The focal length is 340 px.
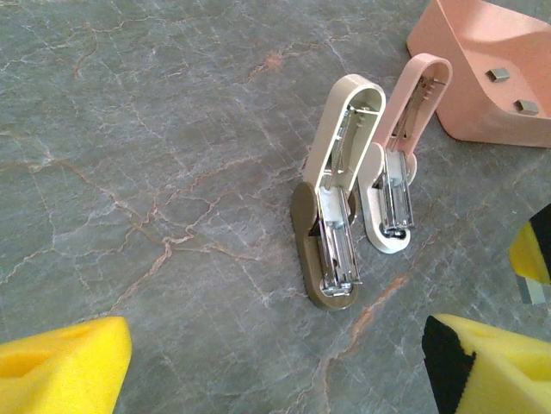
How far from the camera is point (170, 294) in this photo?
149 mm

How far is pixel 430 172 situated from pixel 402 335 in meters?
0.126

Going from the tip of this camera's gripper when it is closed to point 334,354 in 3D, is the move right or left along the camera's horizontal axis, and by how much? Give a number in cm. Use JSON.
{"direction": "right", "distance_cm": 3.0}

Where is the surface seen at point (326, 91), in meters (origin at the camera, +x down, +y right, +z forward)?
(-0.084, 0.040, 0.245)

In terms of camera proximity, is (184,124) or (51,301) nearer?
(51,301)

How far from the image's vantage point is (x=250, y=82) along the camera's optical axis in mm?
221

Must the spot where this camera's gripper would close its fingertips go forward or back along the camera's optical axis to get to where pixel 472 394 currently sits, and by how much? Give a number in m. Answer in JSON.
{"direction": "back", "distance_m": 0.022}

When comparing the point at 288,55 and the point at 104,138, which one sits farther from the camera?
the point at 288,55

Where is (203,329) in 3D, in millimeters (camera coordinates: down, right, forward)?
(53, -30, 148)

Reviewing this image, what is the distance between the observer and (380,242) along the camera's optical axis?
0.195 meters

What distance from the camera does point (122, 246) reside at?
0.150 m

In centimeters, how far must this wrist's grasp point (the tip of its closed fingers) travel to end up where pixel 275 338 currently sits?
7.0

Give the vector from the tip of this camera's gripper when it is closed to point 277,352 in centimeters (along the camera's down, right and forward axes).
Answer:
(3.2, 0.2, 6.2)

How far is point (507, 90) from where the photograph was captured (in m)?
0.344

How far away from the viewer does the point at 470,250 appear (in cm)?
23.0

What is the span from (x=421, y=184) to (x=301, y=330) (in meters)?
0.141

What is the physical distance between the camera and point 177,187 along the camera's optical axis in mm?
172

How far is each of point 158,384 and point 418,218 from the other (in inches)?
7.11

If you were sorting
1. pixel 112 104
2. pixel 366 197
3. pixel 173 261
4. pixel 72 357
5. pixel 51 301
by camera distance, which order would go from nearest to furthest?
pixel 72 357
pixel 51 301
pixel 173 261
pixel 112 104
pixel 366 197

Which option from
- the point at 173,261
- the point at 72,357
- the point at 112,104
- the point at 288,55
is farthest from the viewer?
the point at 288,55

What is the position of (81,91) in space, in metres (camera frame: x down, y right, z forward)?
(-0.060, -0.099, 0.174)

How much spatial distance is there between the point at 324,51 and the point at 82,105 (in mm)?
180

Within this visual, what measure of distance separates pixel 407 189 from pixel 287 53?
0.428ft

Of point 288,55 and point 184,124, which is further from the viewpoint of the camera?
point 288,55

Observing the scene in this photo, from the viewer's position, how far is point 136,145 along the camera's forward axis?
0.568ft

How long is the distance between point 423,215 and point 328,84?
11.4 cm

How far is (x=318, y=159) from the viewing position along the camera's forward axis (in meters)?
0.167
